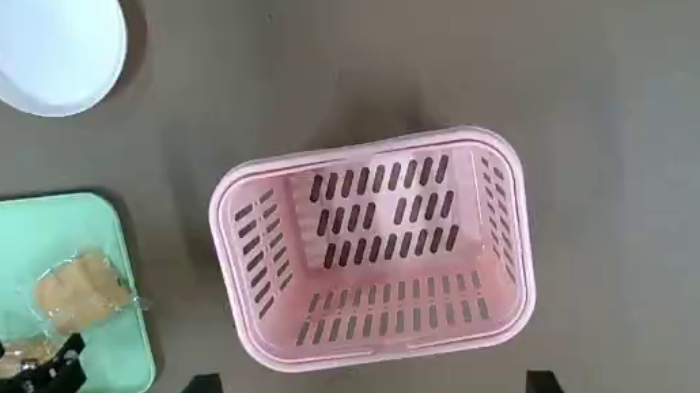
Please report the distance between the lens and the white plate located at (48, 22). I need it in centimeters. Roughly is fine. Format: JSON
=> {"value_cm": 57}
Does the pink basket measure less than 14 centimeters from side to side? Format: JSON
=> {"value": false}
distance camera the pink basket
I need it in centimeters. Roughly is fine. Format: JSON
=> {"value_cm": 62}
